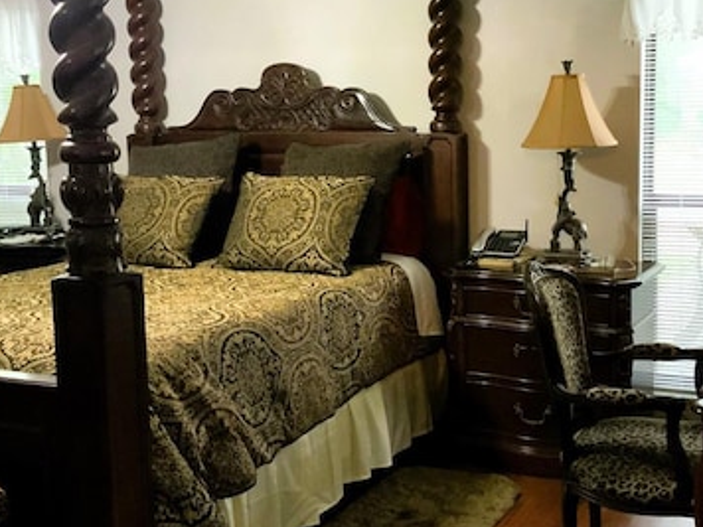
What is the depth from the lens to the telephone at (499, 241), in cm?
394.3
